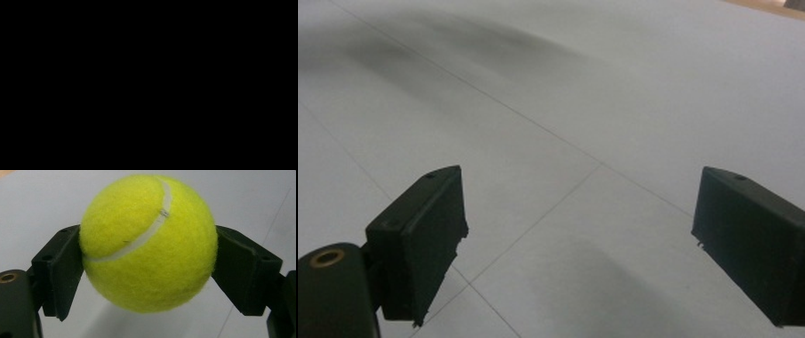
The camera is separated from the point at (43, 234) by 191 millimetres.
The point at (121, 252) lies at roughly 81 millimetres from the camera.
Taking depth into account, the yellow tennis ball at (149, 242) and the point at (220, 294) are 143 millimetres apart.
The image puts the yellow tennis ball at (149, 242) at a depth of 78 millimetres.
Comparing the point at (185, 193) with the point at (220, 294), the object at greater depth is the point at (220, 294).
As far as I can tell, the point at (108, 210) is 84 millimetres from the camera.
